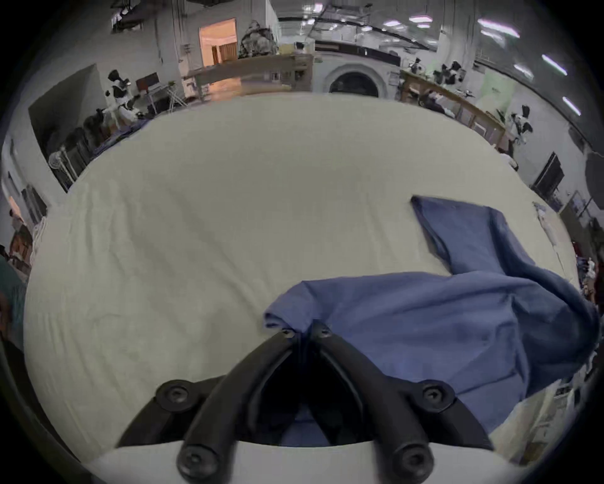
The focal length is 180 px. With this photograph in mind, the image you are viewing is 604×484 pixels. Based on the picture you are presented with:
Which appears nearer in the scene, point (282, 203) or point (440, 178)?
point (282, 203)

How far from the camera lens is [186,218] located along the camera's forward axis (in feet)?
0.578

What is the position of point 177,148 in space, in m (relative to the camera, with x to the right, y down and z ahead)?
(-0.251, -0.189, 0.273)

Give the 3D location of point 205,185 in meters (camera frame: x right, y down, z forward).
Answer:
(-0.127, -0.075, 0.206)

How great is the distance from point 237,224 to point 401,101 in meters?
1.549

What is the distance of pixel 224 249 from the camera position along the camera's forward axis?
159mm

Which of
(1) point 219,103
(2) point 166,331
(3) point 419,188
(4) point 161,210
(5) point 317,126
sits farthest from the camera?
(1) point 219,103

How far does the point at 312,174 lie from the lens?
8.64 inches

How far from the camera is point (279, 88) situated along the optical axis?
108.6cm

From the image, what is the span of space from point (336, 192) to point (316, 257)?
90 mm

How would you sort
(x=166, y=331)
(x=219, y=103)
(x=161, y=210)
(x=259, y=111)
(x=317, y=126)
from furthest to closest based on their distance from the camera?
1. (x=219, y=103)
2. (x=259, y=111)
3. (x=317, y=126)
4. (x=161, y=210)
5. (x=166, y=331)

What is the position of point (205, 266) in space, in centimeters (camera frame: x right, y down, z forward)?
(-9.0, 2.2, 15.0)

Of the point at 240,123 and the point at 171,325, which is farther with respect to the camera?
the point at 240,123

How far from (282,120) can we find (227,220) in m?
0.286

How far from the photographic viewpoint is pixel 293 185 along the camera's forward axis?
0.677 feet

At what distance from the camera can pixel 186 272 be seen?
14.6cm

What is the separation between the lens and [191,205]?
18.7 centimetres

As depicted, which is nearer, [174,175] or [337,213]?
[337,213]

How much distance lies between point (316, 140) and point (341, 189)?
132 millimetres

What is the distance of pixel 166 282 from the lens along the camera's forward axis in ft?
0.452

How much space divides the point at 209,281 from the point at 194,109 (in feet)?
2.291

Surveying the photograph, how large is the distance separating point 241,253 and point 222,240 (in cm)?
2.6

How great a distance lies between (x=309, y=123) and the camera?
323 mm
